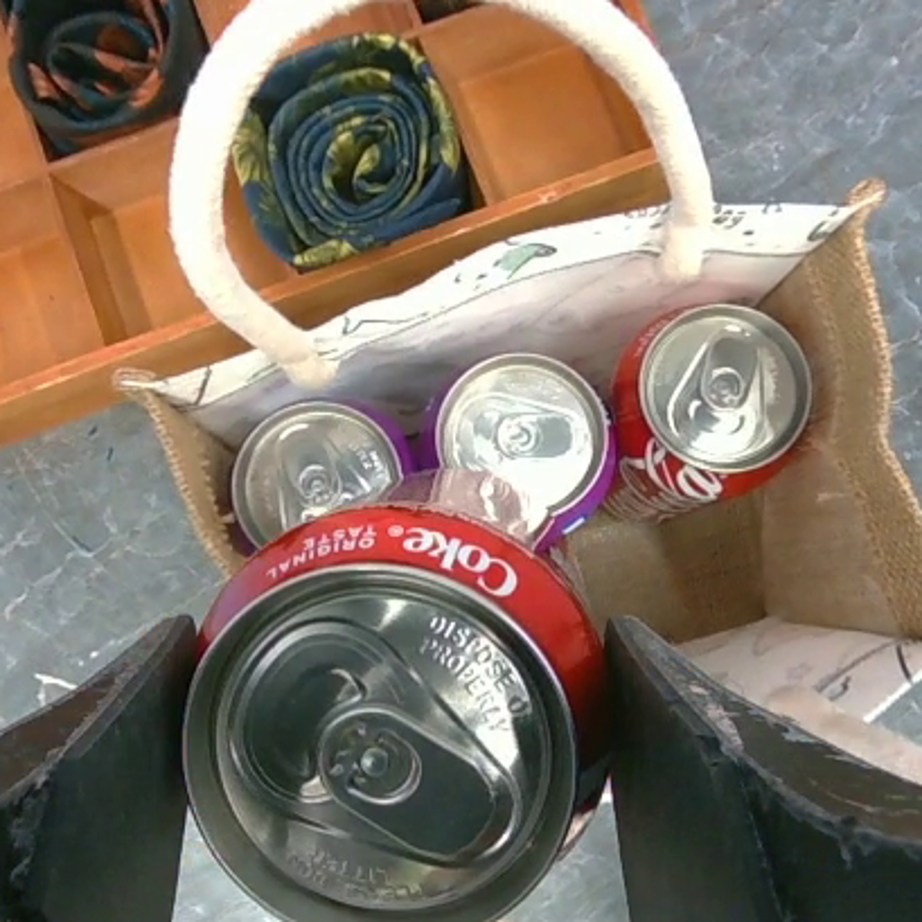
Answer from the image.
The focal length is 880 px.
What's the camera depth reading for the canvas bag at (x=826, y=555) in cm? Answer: 28.7 cm
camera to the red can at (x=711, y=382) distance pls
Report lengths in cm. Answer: 27.6 cm
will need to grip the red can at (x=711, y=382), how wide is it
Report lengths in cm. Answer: 5.9 cm
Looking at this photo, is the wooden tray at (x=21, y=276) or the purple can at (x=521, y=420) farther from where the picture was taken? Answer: the wooden tray
